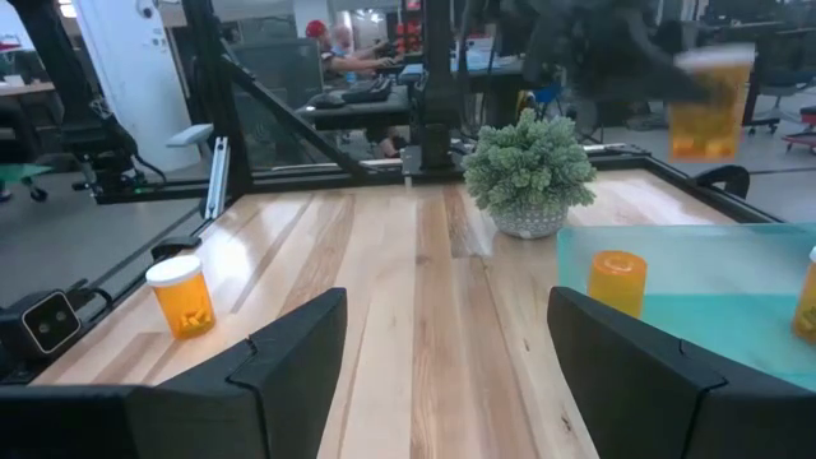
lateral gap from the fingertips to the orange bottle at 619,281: Right 146 millimeters.
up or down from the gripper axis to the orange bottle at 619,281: Down.
